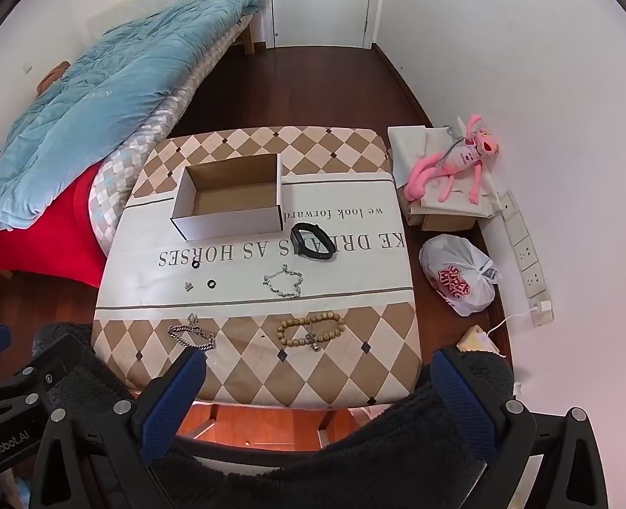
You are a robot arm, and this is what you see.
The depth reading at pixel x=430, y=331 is 82.5 centimeters.
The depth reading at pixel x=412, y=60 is 126.9 centimeters.
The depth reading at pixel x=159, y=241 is 44.9 centimeters.
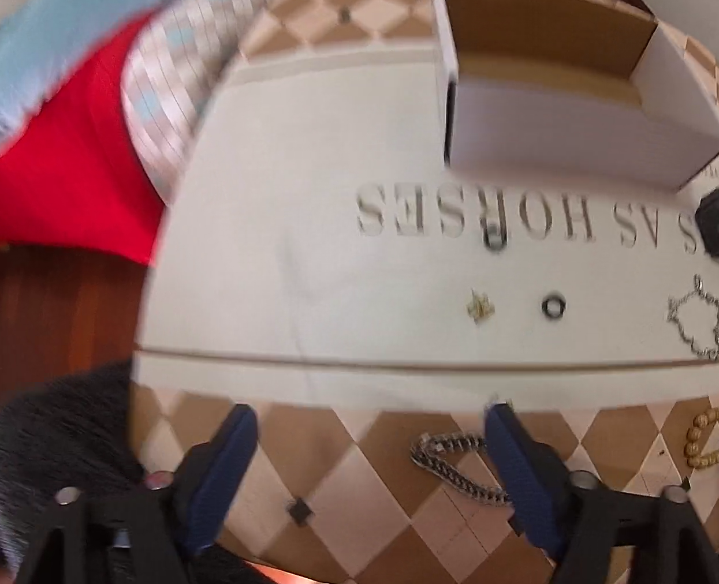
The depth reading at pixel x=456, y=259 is 18.7 centimeters.
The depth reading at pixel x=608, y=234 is 17.5 centimeters.
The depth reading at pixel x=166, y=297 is 21.2 centimeters.
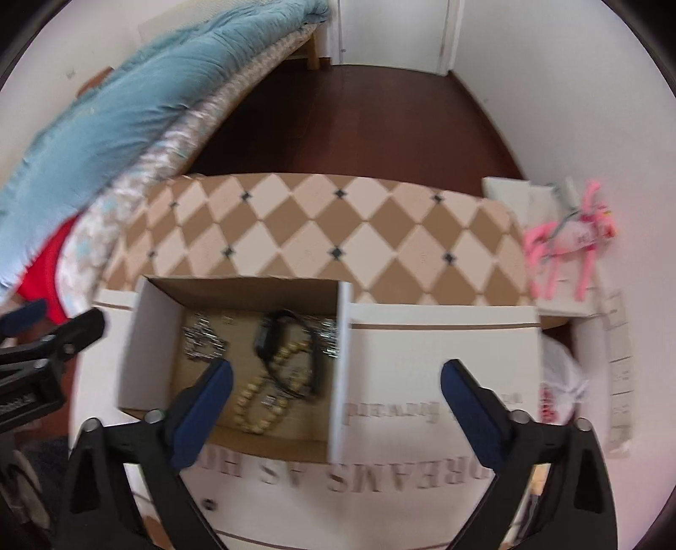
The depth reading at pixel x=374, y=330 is 23.6 centimeters.
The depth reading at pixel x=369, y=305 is 24.5 centimeters.
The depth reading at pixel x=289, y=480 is 18.0 centimeters.
